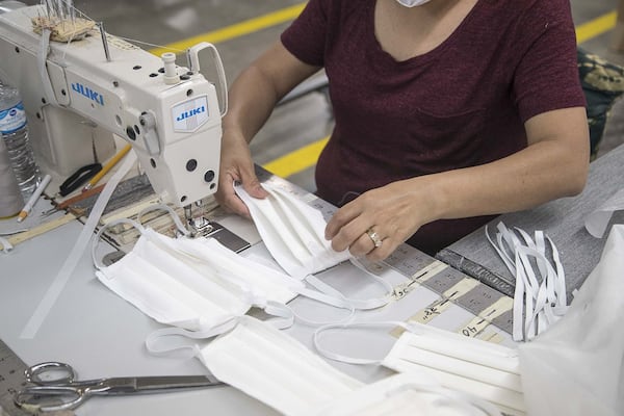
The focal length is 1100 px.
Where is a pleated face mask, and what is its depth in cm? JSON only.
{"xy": [173, 288], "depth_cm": 131.1}
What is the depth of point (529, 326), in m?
1.25
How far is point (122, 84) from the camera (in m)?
1.29
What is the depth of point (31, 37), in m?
1.42
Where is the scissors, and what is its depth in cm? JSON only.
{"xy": [78, 391], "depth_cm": 116.5}
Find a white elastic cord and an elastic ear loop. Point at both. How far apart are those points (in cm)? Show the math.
White elastic cord: at (76, 252), depth ≈ 138.6 cm
Elastic ear loop: at (353, 327), depth ≈ 126.1 cm
Gap across the image ≈ 35.5 cm
Depth gap = 138.6 − 126.1 = 12.5 cm
Total distance = √(gap across the image² + depth gap²) = √(35.5² + 12.5²) = 37.6 cm
